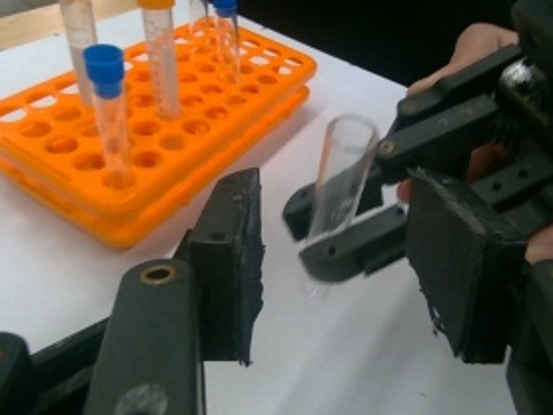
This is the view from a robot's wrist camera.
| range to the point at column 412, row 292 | 0.276 m. |
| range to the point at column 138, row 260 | 0.264 m. |
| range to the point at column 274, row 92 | 0.332 m. |
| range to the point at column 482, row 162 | 0.196 m. |
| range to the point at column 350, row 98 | 0.434 m. |
